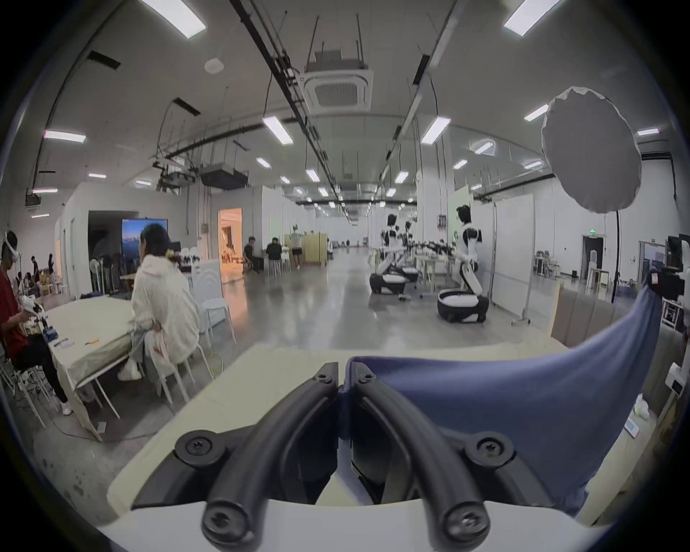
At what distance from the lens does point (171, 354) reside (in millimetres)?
769

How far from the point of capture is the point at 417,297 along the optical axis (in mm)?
3700

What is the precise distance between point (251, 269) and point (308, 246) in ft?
7.638

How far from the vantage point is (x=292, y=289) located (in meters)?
4.523

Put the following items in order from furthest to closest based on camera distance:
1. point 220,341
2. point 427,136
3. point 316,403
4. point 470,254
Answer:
point 427,136, point 470,254, point 220,341, point 316,403

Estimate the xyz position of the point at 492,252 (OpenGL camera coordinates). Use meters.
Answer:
(2.606, 0.424, -2.996)

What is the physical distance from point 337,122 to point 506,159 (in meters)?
6.987

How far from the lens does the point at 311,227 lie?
8.019 m

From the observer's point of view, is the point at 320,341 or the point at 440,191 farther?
the point at 440,191

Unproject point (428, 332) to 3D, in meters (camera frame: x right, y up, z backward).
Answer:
(0.988, -0.668, -2.239)

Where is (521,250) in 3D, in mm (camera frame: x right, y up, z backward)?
(2537, 375, -2197)

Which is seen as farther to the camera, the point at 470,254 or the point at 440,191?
the point at 440,191

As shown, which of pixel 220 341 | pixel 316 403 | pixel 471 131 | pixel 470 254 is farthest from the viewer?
pixel 471 131

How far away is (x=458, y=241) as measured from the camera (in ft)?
8.107

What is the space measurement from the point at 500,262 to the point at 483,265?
510mm

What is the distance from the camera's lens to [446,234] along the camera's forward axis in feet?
18.903

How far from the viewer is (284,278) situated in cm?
578.1

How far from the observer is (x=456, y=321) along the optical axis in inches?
96.59

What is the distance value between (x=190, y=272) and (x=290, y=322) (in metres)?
1.447

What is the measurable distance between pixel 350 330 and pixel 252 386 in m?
1.782

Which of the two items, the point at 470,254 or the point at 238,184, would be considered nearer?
the point at 470,254

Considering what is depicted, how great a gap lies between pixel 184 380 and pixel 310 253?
6.838 m

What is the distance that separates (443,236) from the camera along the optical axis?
18.817 feet
